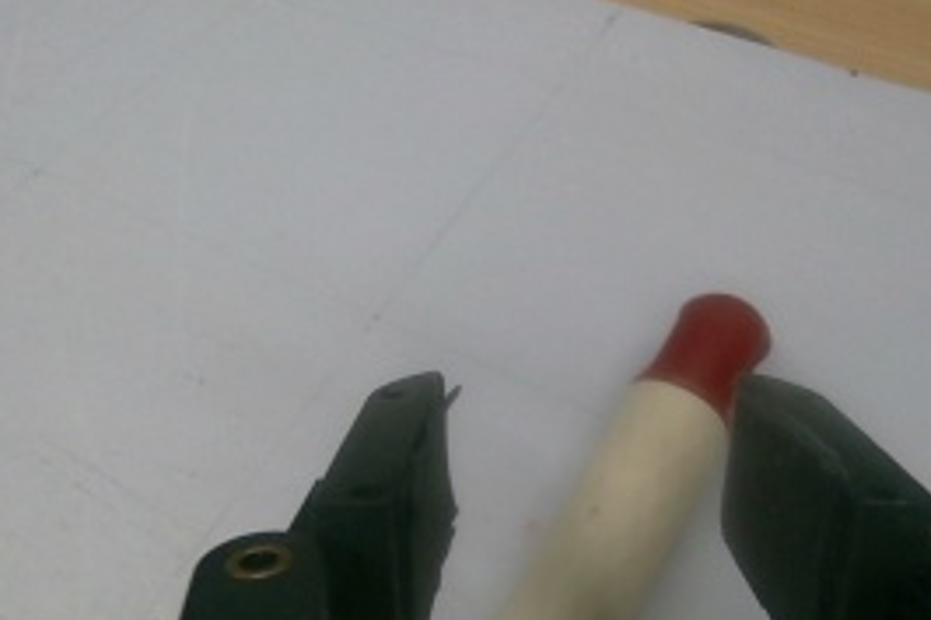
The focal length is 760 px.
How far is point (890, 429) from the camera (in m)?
0.17
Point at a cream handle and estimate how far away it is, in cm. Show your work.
Pixel: (593, 569)
Edge pixels: (537, 551), (641, 609)
Span in the image = sqrt((641 - 537)**2 + (609 - 551)**2) = 119 px
Physical span ~ 2.1 cm
Distance = focal length * physical span / span in the image = 760 * 2.1 / 119 = 13.4 cm
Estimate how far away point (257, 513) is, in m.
0.17
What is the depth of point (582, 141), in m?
0.22
